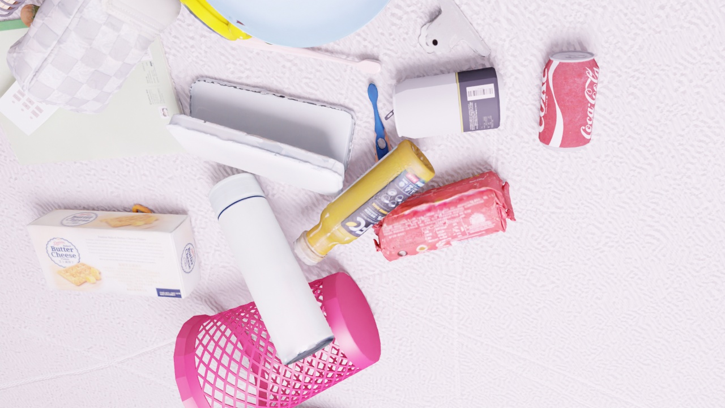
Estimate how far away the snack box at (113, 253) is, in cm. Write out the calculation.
Edges: (34, 249), (197, 257)
Actual span ≈ 22.3 cm
Apparent span = sqrt((197 - 34)^2 + (257 - 249)^2) = 163 px
Focal length ≈ 520 px
Depth = focal length * actual span / apparent span = 520 * 22.3 / 163 = 71.1 cm
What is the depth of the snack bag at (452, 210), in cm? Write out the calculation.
Edges: (375, 233), (510, 196)
Actual span ≈ 16.7 cm
Apparent span = sqrt((510 - 375)^2 + (233 - 196)^2) = 140 px
Depth = focal length * actual span / apparent span = 520 * 16.7 / 140 = 62.0 cm
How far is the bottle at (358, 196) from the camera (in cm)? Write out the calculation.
Edges: (298, 257), (424, 153)
Actual span ≈ 18.9 cm
Apparent span = sqrt((424 - 298)^2 + (257 - 153)^2) = 163 px
Depth = focal length * actual span / apparent span = 520 * 18.9 / 163 = 60.3 cm
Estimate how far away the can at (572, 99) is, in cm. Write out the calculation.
Edges: (572, 50), (564, 147)
Actual span ≈ 10.3 cm
Apparent span = sqrt((572 - 564)^2 + (147 - 50)^2) = 97 px
Depth = focal length * actual span / apparent span = 520 * 10.3 / 97 = 55.2 cm
